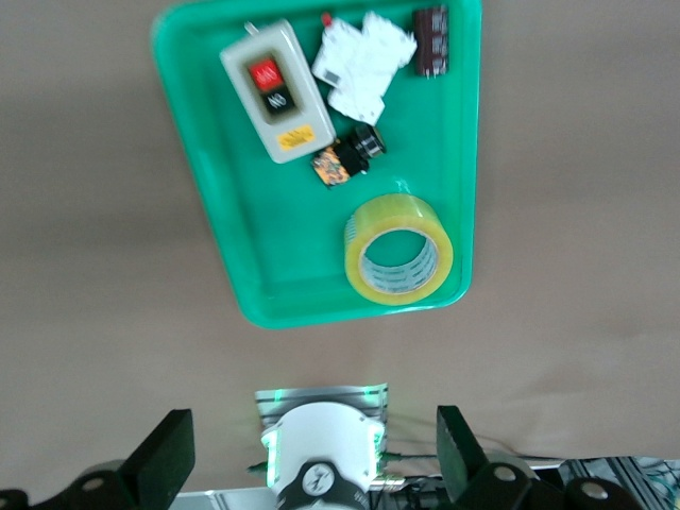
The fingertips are 29.2cm off the work surface.
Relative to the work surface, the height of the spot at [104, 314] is 0.0cm.
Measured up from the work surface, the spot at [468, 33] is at 2.3cm.
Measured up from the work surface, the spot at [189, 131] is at 2.5cm.
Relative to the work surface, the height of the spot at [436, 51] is 2.5cm.
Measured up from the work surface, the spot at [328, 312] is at 2.4cm.
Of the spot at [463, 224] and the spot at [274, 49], the spot at [274, 49] is higher.
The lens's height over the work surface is 39.4cm.
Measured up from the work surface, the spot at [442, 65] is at 2.5cm.
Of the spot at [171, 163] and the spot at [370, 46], the spot at [171, 163] is lower.
